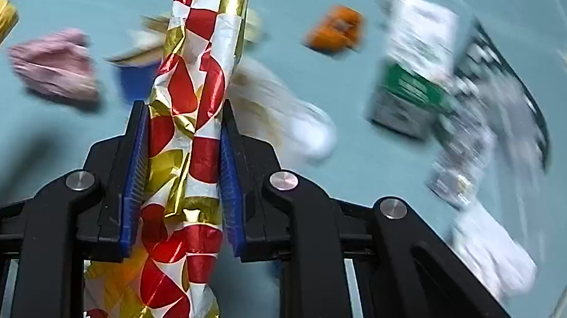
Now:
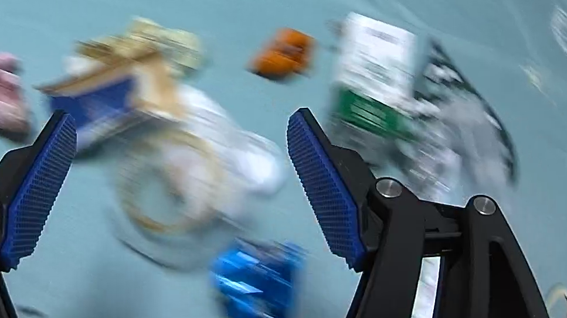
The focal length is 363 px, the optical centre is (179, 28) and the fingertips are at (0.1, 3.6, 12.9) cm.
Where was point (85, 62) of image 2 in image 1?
[152, 36]
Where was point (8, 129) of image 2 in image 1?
[78, 98]
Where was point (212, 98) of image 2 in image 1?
[270, 69]
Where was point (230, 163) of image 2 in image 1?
[288, 129]
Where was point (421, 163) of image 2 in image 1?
[460, 138]
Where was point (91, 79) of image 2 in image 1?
[157, 51]
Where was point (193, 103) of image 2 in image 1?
[253, 73]
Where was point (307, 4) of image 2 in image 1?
out of view
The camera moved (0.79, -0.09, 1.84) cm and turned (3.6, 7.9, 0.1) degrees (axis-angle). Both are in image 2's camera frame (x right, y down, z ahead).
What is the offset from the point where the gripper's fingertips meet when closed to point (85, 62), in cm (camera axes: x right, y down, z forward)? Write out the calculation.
Same point in image 1: (152, 36)
Lens distortion: too large to triangulate
Estimated depth: about 24.1 cm
Right of the camera: about -6.5 cm
Down from the camera: about 2.4 cm
From the fingertips = (right, down, depth) - fingertips = (-6.5, 2.4, 24.1) - (0.1, 3.6, 12.9) = (-6.6, -1.2, 11.2) cm
Between the fingers? no
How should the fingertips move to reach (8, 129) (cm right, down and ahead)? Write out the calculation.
Same point in image 1: (78, 98)
Lens distortion: too large to triangulate
Estimated depth: about 20.5 cm
Right of the camera: about -10.9 cm
Down from the camera: about 6.4 cm
From the fingertips = (right, down, depth) - fingertips = (-10.9, 6.4, 20.5) - (0.1, 3.6, 12.9) = (-11.0, 2.8, 7.6) cm
Between the fingers? no
